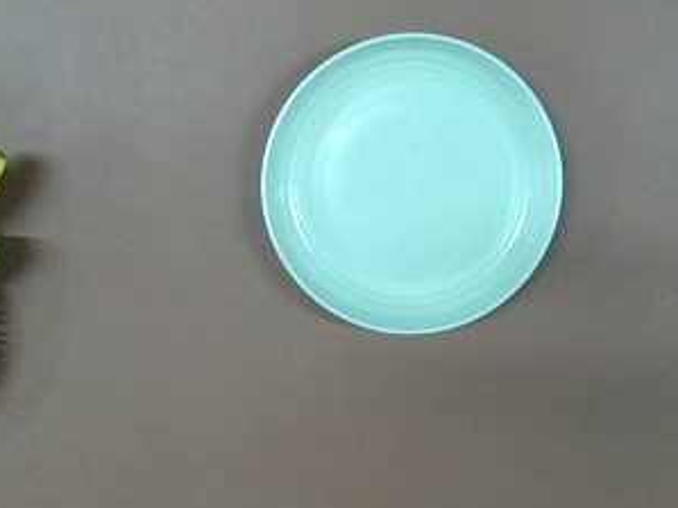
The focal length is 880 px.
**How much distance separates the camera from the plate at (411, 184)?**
Approximately 60.2 centimeters

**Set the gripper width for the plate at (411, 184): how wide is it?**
Approximately 20.0 centimeters

